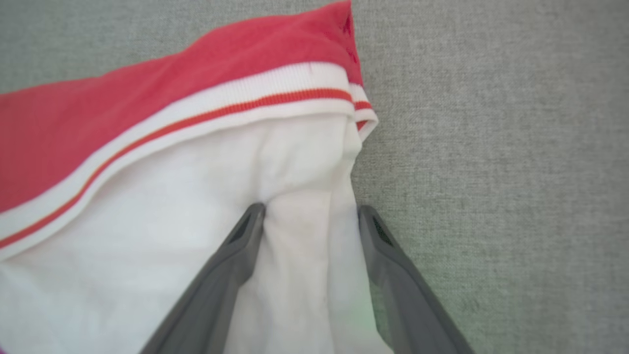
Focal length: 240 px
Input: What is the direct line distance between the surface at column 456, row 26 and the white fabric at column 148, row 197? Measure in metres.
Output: About 0.159 metres, straight-line.
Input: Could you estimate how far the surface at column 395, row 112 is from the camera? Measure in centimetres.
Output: 10.8 centimetres, roughly.
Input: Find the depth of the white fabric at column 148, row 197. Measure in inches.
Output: Roughly 4.1 inches.
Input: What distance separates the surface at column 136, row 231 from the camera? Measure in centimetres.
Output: Around 10.7 centimetres.
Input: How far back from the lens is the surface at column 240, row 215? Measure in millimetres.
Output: About 104 millimetres from the camera.
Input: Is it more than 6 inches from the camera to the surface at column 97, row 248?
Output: No.
